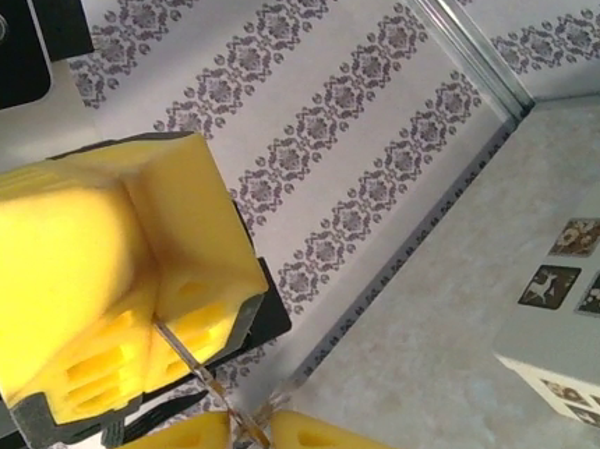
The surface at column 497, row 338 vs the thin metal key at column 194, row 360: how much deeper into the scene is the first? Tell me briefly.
About 33 cm.

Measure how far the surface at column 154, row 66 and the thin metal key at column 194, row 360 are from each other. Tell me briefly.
Best guess: 66 cm.

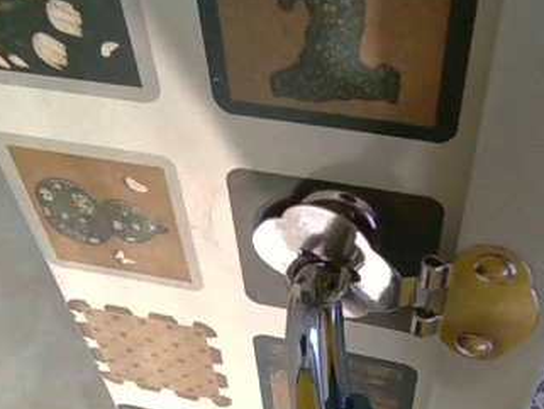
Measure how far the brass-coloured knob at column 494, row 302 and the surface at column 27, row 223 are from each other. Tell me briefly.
Best guess: 8 cm.

